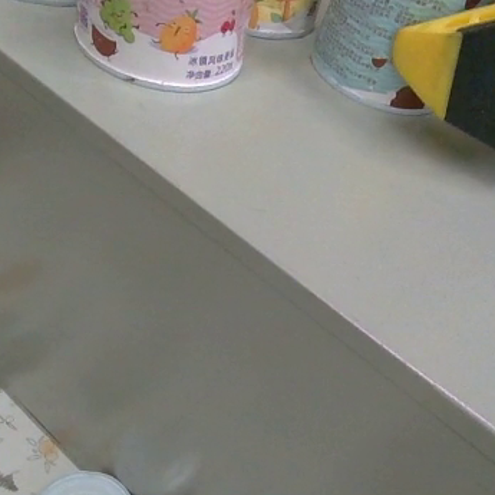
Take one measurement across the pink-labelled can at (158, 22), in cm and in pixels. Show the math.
Physical span ≈ 7.1 cm
Edge pixels: (76, 22), (247, 22)
Apparent span = 247 - 76 = 171 px
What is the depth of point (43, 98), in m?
0.22
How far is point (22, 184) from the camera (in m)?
0.27
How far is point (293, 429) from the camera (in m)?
0.23
